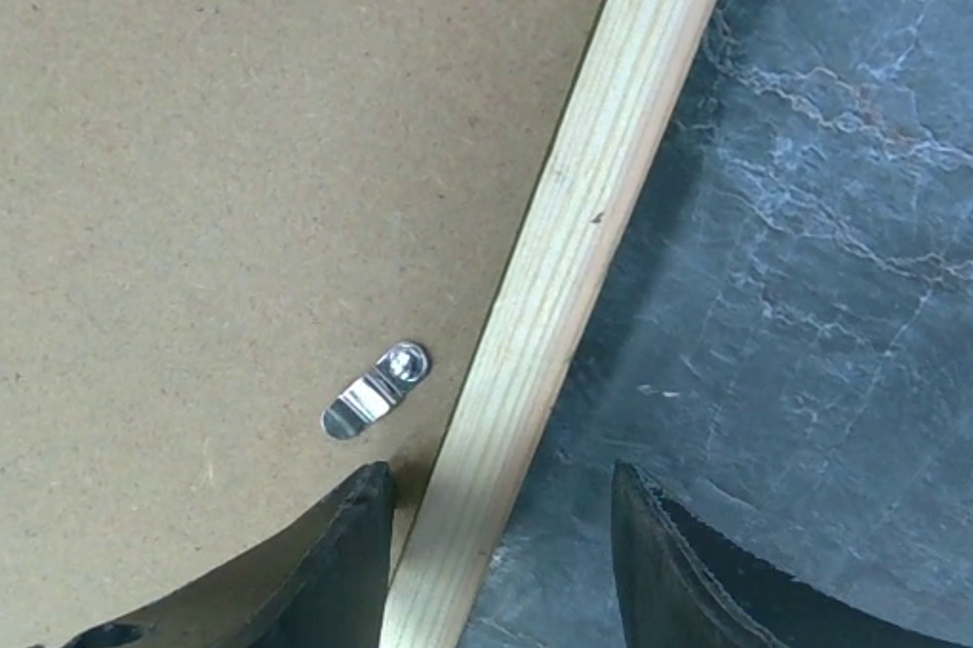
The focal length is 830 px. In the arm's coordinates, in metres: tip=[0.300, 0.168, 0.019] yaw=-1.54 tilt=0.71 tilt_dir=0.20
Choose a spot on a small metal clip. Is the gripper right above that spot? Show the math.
Small metal clip: pixel (372, 395)
Where the gripper would land: (499, 479)
Error right in the picture: about -0.024 m
Error up in the picture: about 0.015 m
Picture right, in the arm's axes = (cos(yaw), sin(yaw)) = (cos(-1.54), sin(-1.54)) = (0.031, -1.000)
Picture up, in the arm's axes = (-sin(yaw), cos(yaw)) = (1.000, 0.031)
Move = error right * picture right + error up * picture up = -0.024 * (0.031, -1.000) + 0.015 * (1.000, 0.031) = (0.014, 0.024) m
Target = tip + move = (0.300, 0.168) + (0.014, 0.024) = (0.314, 0.192) m
Distance to move = sqrt(0.014^2 + 0.024^2) = 0.028 m
Lined up (within 0.02 m)? 0.028 >= 0.02, so no
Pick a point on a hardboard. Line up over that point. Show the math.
Hardboard: pixel (126, 161)
Where the gripper would land: (499, 479)
Error right in the picture: about -0.068 m
Error up in the picture: about 0.057 m
Picture right, in the arm's axes = (cos(yaw), sin(yaw)) = (cos(-1.54), sin(-1.54)) = (0.031, -1.000)
Picture up, in the arm's axes = (-sin(yaw), cos(yaw)) = (1.000, 0.031)
Move = error right * picture right + error up * picture up = -0.068 * (0.031, -1.000) + 0.057 * (1.000, 0.031) = (0.055, 0.070) m
Target = tip + move = (0.300, 0.168) + (0.055, 0.070) = (0.355, 0.238) m
Distance to move = sqrt(0.055^2 + 0.070^2) = 0.089 m
Lined up to begin with (within 0.02 m)? 0.089 >= 0.02, so no
